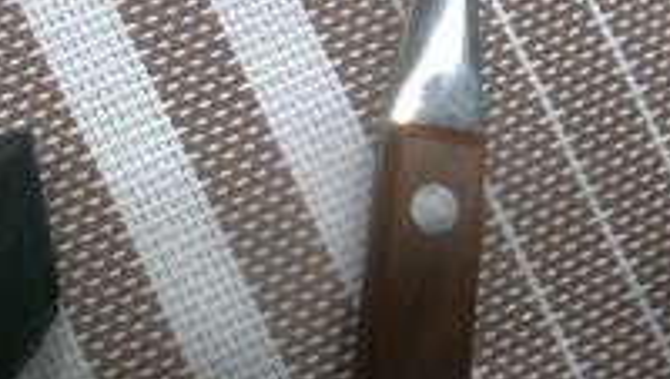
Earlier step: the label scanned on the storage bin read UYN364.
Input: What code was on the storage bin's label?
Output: The storage bin's label read UYN364.
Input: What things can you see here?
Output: Wooden-handled metal utensil, striped woven mat, dark object
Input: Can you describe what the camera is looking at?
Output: A utensil with a brown wooden handle and a shiny metal upper part lies on a woven surface with brown and white stripes. A single round silver rivet shows on the handle. Something dark pokes in at the left edge.
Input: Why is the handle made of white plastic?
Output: The handle isn't white plastic; it looks like brown wood.
Input: Work out how far the surface at x=346, y=82 is from the camera's viewpoint. I need it in inches.
Output: 3.8 in
Input: Tell me the distance from the camera to the riveted wooden handle at x=410, y=327. I need it in inches.
Output: 3.0 in
